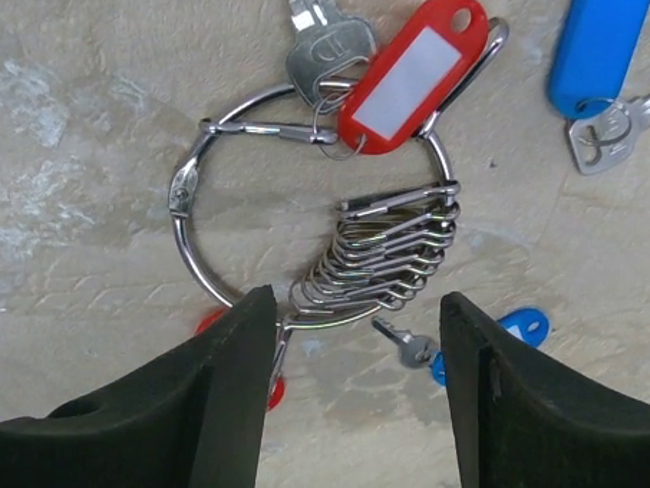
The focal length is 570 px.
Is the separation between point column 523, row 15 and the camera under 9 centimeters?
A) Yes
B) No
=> B
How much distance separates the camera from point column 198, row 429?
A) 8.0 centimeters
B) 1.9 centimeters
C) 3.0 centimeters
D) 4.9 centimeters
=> A
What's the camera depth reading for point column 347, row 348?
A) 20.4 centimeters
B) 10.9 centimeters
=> A
